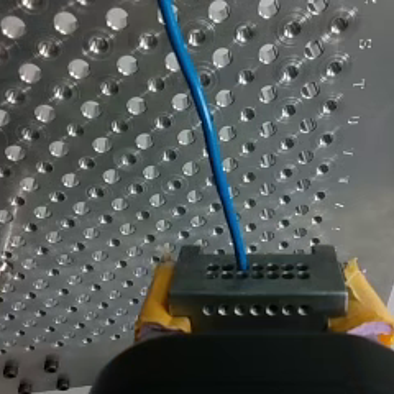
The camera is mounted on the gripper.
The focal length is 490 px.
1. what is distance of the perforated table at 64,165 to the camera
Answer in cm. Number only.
25.3
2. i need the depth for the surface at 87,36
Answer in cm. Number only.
20.9
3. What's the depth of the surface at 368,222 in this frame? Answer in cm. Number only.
29.6
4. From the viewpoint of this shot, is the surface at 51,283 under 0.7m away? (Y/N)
Y.
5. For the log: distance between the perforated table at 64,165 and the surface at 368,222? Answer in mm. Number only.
178
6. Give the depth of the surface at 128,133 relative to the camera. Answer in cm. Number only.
24.2
